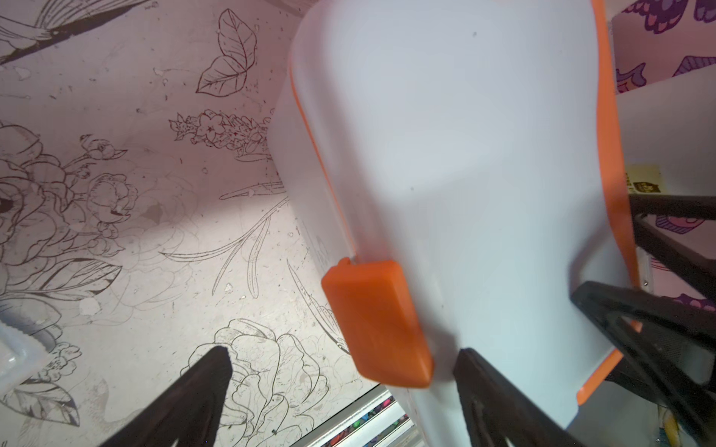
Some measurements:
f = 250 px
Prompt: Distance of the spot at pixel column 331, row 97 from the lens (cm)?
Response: About 7.4 cm

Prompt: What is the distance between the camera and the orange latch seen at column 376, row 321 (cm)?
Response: About 9.1 cm

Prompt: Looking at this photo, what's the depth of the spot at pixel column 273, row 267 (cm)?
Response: About 21.5 cm

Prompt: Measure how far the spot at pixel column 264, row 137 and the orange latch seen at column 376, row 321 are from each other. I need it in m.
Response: About 0.172 m

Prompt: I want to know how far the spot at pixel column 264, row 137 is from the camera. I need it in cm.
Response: About 20.4 cm

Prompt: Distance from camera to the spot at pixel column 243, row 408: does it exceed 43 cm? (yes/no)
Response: No

